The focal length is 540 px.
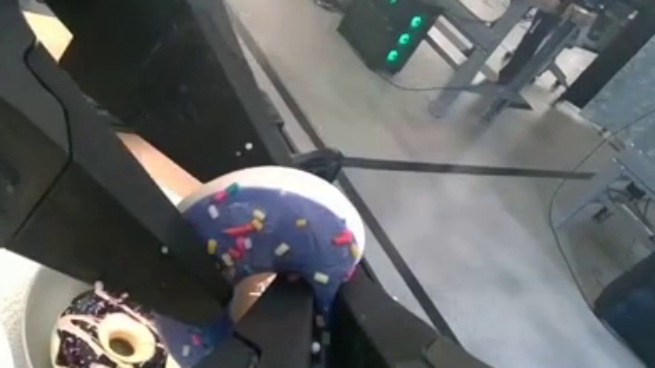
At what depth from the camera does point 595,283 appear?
9.354ft

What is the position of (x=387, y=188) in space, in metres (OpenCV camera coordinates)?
(0.262, 0.021, 2.513)

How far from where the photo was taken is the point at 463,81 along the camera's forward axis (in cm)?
341.4

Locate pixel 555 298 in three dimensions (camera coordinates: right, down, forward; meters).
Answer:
(1.000, 0.513, 2.541)

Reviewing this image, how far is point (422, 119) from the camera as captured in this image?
3290 mm

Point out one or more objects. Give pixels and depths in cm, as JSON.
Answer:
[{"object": "blue-iced sprinkled donut", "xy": [275, 231], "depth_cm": 10.4}]

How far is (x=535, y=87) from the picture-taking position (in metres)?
4.865

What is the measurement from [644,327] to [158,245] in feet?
9.348

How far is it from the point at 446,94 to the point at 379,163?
109.0 cm

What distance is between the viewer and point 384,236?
2.226 m

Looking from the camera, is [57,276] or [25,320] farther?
[57,276]

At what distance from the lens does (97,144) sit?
8.6 cm

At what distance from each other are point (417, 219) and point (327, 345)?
2.379 m

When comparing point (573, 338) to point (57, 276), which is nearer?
point (57, 276)

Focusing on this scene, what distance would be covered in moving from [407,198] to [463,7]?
1500 millimetres

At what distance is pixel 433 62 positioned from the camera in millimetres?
3878

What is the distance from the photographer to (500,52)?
371.9 cm
